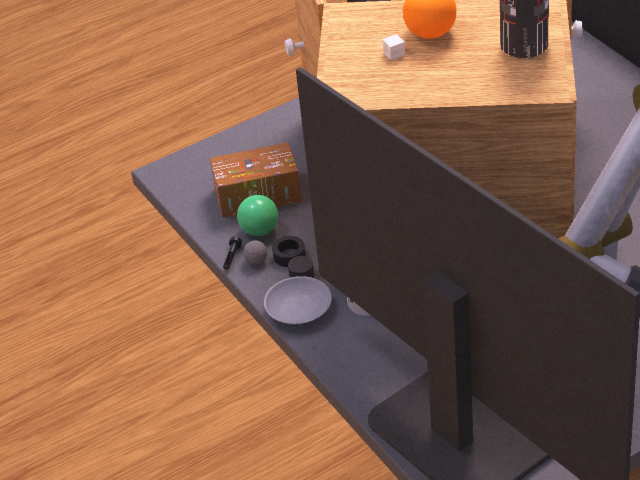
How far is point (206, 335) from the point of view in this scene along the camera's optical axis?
365.8cm

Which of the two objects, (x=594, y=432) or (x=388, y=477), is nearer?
(x=594, y=432)

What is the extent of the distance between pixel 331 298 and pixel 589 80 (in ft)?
2.19

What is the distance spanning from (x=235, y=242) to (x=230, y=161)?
0.14 meters

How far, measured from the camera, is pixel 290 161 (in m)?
2.50

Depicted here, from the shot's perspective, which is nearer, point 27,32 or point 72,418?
point 72,418

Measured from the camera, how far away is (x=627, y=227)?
221.0 centimetres

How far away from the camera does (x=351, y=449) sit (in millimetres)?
3368

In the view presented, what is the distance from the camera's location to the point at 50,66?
4512mm

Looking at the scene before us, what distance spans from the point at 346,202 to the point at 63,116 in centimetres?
238.0

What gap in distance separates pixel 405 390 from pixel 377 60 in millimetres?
457

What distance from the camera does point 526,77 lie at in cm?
218.0

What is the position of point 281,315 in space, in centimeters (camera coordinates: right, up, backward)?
(-5.6, -10.9, -233.1)

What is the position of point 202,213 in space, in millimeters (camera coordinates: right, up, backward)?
(-184, 41, -2524)

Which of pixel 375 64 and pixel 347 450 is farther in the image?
pixel 347 450

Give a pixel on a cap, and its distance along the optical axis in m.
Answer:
[301,267], 2.376 m

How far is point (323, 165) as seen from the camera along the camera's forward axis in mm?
2082

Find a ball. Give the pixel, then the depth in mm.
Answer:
(255,252), 2400 mm

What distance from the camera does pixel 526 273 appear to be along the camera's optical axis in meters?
1.81
